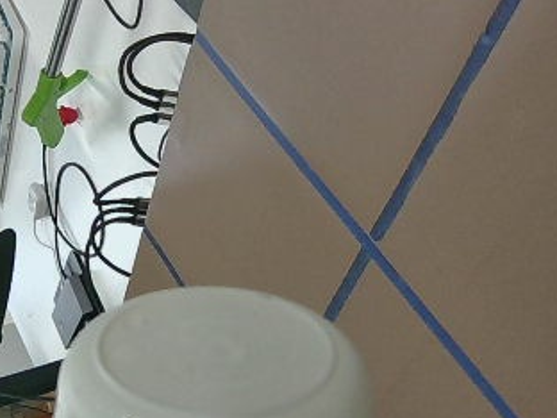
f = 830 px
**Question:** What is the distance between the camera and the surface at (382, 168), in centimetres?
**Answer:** 53.8 centimetres

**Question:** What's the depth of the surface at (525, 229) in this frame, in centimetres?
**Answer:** 46.2 centimetres

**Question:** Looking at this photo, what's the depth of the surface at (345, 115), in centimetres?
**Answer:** 55.4 centimetres

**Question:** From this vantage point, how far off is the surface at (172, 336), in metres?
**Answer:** 0.153 metres

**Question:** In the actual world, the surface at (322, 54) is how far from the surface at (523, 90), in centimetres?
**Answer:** 15.6 centimetres

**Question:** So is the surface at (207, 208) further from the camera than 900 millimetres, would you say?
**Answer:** no

